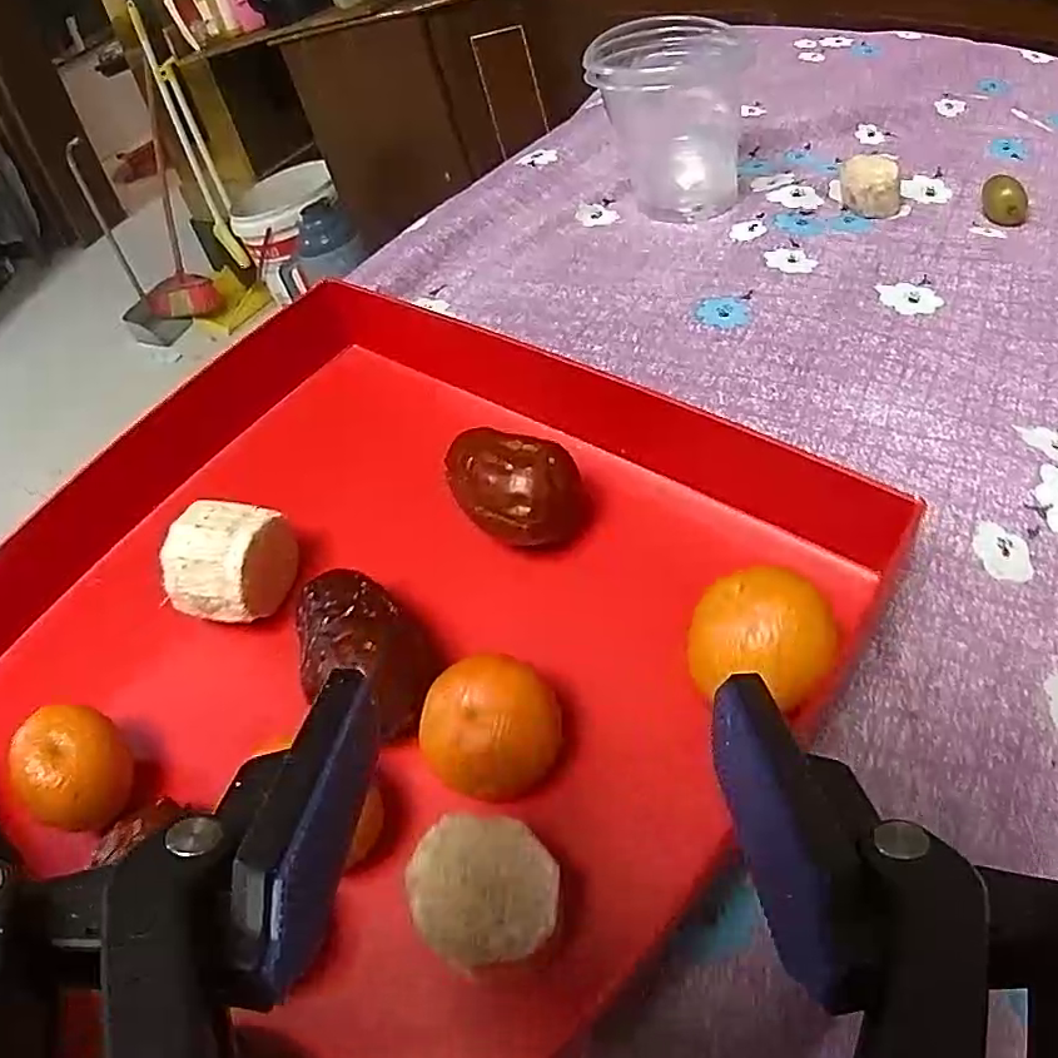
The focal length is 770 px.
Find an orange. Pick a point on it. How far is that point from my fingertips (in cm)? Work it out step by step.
Where the fingertips would meet: at (546, 699), depth ≈ 12.9 cm
Orange: at (492, 733), depth ≈ 15.9 cm
Forward = object depth - fingertip depth = 15.9 - 12.9 = 3.0 cm
Right of the fingertips ≈ -1.1 cm
Down from the fingertips ≈ 1.6 cm
Distance = √(forward² + right² + down²) = √(3.0² + (-1.1)² + 1.6²) = 3.6 cm
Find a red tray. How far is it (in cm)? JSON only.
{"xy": [333, 417], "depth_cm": 27.8}
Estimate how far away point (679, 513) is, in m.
0.22
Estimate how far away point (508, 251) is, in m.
0.35
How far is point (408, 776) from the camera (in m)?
0.18
